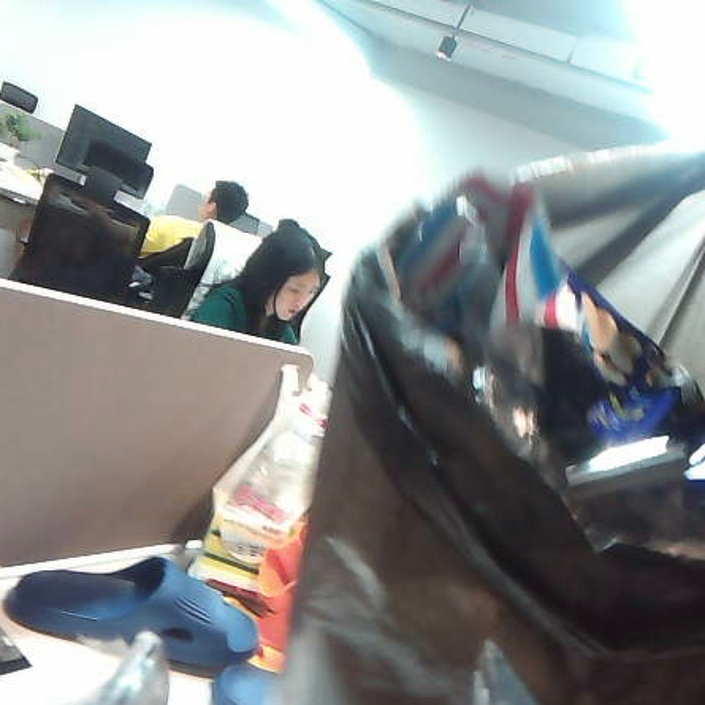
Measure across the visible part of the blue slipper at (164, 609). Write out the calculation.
True size ≈ 26.7 cm
Opposite edges: (27, 576), (255, 631)
Size in the image = √((255 - 27)² + (631 - 576)²) = 235 px
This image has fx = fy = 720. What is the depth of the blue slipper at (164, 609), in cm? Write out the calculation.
Depth = focal length · true size / size in the image = 720 · 26.7 / 235 = 81.8 cm
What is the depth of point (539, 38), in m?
4.53
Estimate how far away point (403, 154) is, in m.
5.64
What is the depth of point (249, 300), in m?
2.15
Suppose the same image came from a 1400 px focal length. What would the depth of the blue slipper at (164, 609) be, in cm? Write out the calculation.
Depth = focal length · true size / size in the image = 1400 · 26.7 / 235 = 159.1 cm
